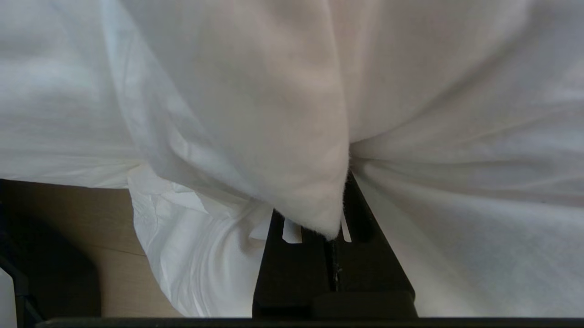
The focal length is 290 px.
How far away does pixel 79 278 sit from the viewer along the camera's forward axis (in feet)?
1.655

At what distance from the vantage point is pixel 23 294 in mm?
376

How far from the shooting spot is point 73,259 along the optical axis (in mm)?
515

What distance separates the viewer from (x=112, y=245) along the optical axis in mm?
565

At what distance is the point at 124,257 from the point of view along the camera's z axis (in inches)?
22.49

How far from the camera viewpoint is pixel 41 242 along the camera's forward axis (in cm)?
47.9

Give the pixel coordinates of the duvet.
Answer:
(255, 91)

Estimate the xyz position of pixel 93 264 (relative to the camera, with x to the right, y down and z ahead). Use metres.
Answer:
(-0.384, 0.191, 0.552)

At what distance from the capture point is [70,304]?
1.548 feet

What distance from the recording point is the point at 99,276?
56.0 centimetres
